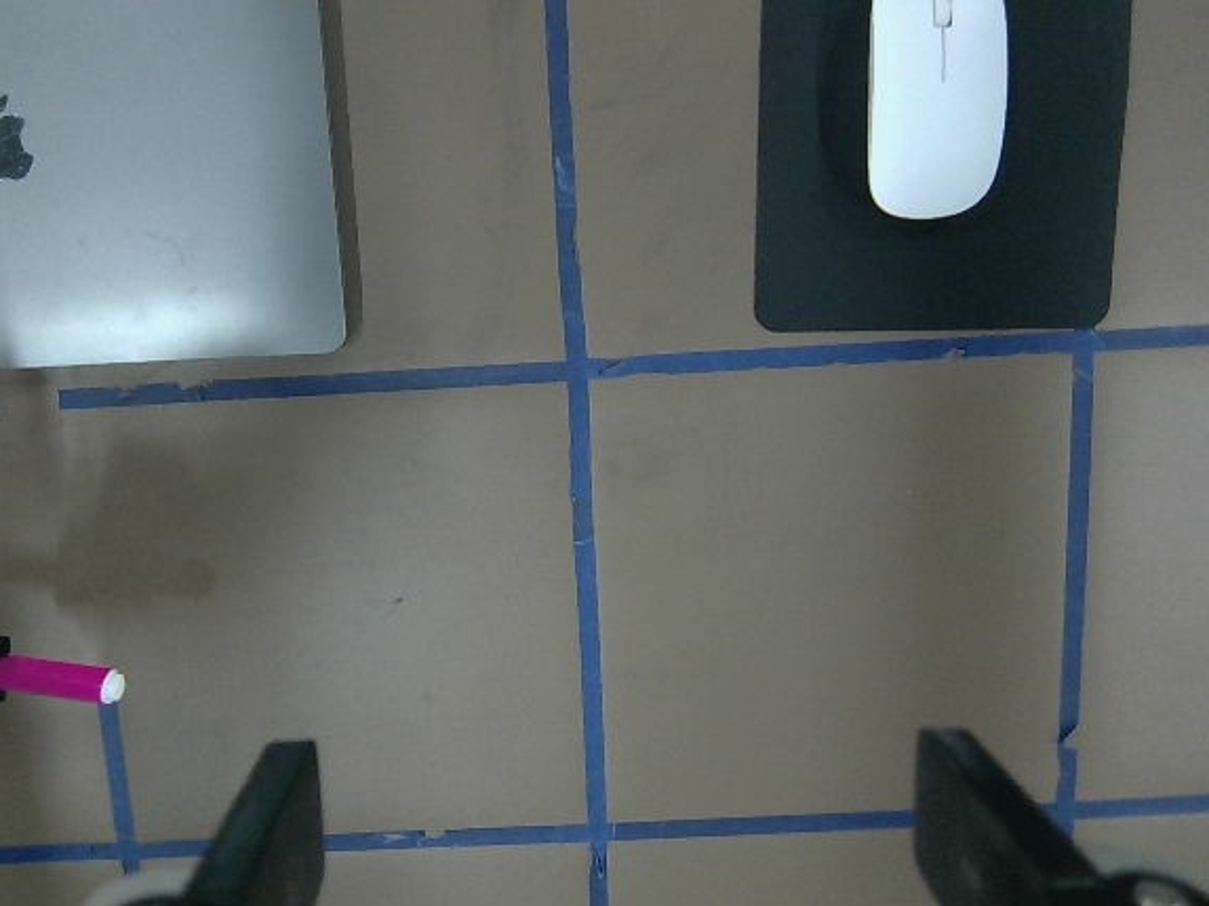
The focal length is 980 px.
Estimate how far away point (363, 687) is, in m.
0.49
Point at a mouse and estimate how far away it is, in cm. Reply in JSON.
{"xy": [940, 15], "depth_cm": 41.5}
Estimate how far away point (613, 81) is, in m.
0.44
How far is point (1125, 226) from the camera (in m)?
0.45
